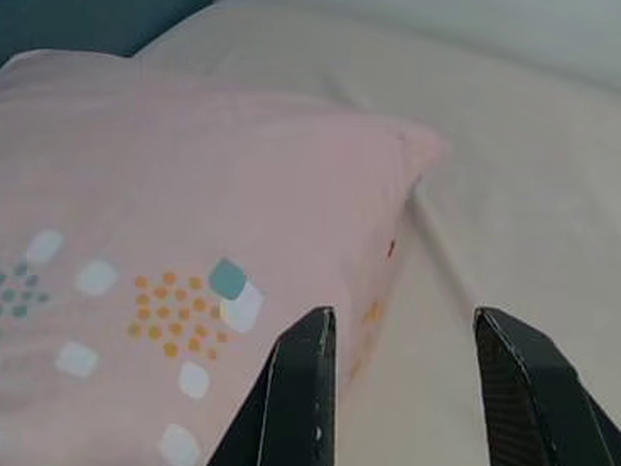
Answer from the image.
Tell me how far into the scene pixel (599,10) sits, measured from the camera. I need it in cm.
80 centimeters
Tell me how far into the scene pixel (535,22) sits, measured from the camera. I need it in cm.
83 centimeters
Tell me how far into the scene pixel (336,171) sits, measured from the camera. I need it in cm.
51 centimeters
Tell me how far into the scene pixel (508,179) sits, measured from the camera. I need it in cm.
69 centimeters
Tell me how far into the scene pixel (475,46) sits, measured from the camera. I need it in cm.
87 centimeters
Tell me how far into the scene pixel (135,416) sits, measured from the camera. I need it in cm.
32 centimeters
